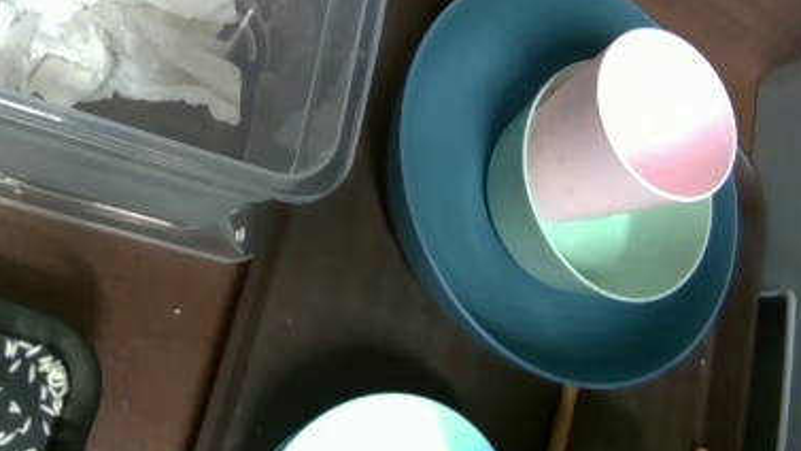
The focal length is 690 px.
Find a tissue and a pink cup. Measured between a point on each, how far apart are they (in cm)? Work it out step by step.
Tissue: pixel (86, 24), depth ≈ 26.4 cm
Pink cup: pixel (634, 124), depth ≈ 30.5 cm
Offset in the image plane ≈ 23.2 cm
Depth offset = 30.5 - 26.4 = 4.1 cm
Straight-line distance = sqrt(offset in the image plane^2 + depth offset^2) = sqrt(23.2^2 + 4.1^2) = 23.6 cm
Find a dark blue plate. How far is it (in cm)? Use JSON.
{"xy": [536, 20], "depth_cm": 35.4}
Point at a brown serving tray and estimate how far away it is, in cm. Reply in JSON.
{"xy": [341, 332], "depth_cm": 32.0}
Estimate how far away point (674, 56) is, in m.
0.299
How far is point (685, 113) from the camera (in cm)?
30.6
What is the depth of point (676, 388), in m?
0.392
